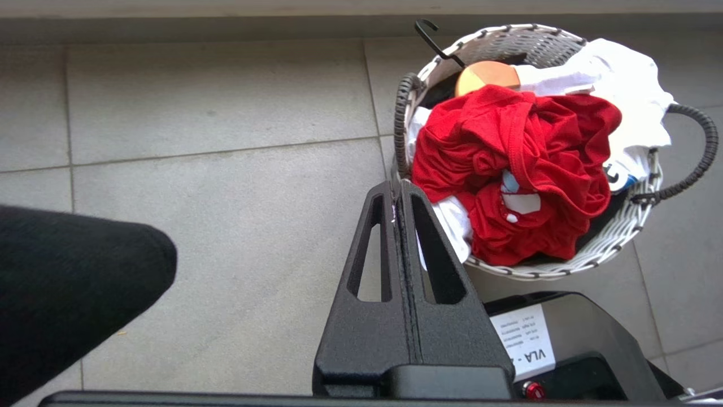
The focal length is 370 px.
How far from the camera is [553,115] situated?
0.414m

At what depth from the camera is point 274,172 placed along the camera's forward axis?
0.756 meters

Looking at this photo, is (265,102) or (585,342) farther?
(265,102)

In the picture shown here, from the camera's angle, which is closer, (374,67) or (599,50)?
(599,50)

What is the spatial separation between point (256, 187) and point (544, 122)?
53.6 centimetres

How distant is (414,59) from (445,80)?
1.241 feet

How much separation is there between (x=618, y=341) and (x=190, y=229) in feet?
2.520

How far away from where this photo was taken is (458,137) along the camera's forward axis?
0.412 m

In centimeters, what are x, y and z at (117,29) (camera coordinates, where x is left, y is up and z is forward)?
(46.4, 33.7, 69.3)

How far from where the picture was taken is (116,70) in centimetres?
72.1

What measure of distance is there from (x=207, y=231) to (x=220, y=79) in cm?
31.4

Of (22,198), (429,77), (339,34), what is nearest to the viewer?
(429,77)

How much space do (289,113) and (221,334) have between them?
18.16 inches

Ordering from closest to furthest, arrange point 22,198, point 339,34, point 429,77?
point 429,77, point 22,198, point 339,34

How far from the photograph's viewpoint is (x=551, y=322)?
0.551 metres

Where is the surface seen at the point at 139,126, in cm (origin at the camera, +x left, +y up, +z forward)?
(43.6, 15.7, 71.8)

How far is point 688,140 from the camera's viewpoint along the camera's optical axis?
97.0 centimetres

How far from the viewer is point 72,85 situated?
27.63 inches

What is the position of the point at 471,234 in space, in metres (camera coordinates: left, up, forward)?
(-0.133, -0.033, 0.443)

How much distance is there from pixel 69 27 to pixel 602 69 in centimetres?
89.6

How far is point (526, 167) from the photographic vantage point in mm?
379

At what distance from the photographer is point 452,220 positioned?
17.45 inches

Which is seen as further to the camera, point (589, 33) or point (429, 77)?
point (589, 33)
